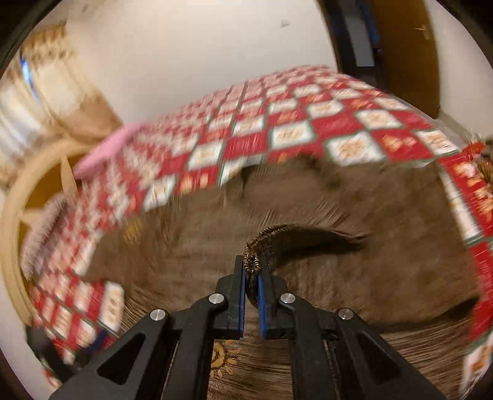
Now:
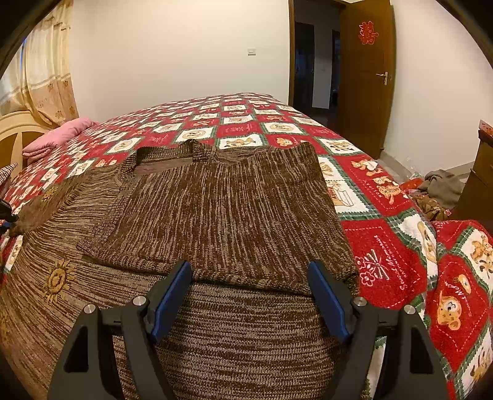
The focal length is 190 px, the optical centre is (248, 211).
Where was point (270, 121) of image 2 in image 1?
[360, 109]
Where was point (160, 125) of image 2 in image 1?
[235, 123]
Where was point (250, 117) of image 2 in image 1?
[336, 105]
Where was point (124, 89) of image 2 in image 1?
[164, 86]
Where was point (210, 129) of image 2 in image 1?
[304, 126]
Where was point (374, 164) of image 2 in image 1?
[471, 168]
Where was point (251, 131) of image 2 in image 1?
[354, 128]
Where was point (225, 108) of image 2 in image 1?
[297, 93]
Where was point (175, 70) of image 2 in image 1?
[212, 56]
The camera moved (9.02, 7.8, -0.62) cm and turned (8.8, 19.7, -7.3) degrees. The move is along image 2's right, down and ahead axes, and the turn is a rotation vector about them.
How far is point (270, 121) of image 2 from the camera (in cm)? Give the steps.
In image 1: (360, 109)
Lens distortion: too large to triangulate
Estimated depth ≈ 42.4 cm
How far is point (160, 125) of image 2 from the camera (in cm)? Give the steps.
In image 1: (235, 123)
Lens distortion: too large to triangulate
Estimated depth ≈ 48.1 cm
